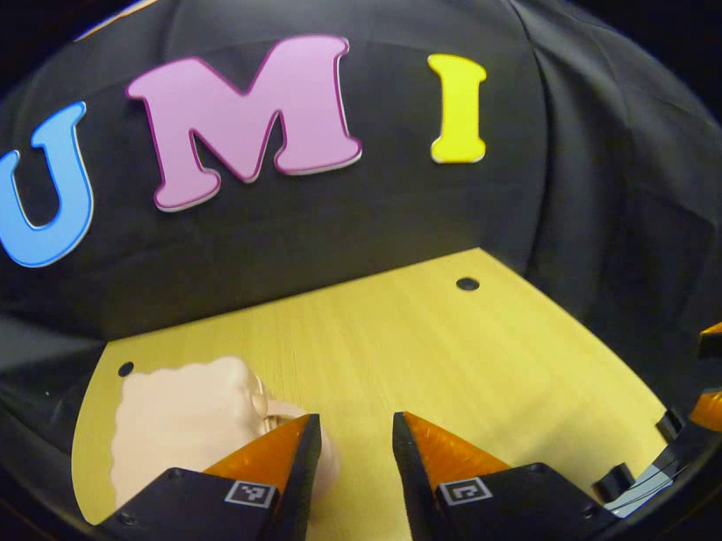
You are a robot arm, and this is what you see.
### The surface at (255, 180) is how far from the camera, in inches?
It's about 15.1 in away.

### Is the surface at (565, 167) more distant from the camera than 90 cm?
no

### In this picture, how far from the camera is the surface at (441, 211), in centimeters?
Its depth is about 53.3 cm.

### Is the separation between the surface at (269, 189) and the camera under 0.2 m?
no

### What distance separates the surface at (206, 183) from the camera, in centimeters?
That's 35.4 cm.

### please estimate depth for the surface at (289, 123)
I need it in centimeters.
The depth is 33.7 cm.

